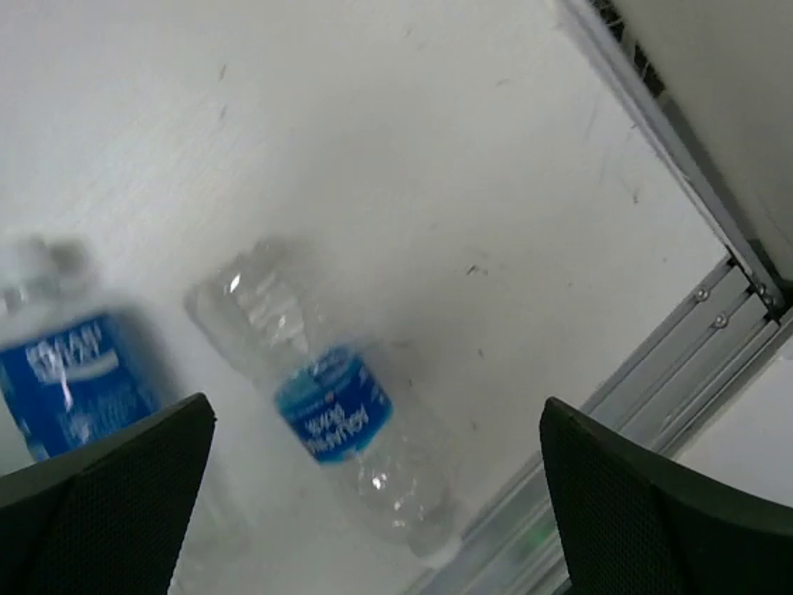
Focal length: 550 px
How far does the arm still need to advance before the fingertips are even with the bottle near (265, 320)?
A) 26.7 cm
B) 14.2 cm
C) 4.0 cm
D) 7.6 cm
B
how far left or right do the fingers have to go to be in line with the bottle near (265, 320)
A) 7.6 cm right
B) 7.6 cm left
B
